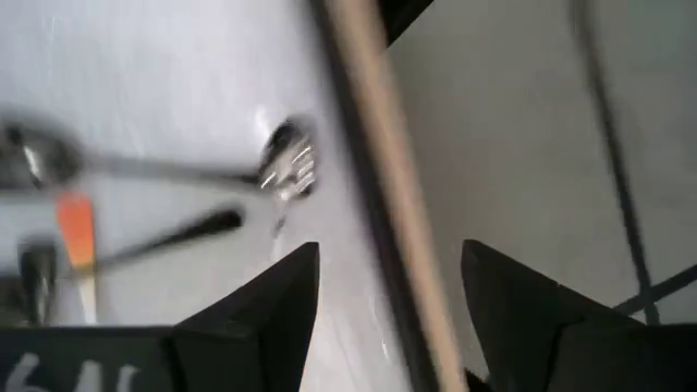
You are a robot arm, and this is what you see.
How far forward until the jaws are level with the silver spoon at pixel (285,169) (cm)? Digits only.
13.7

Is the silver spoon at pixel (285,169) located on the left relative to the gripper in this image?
Yep.

